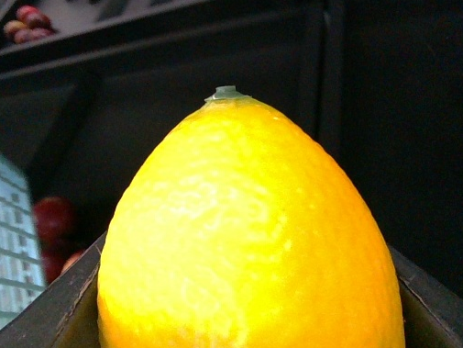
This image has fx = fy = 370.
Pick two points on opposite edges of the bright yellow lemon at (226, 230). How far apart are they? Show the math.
Actual size ~ 5.5 cm
Endpoints: (108, 230), (379, 230)
Size in the image = 379 - 108 = 271 px
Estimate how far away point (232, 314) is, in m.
0.06
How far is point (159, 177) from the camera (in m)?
0.07
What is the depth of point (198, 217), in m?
0.06
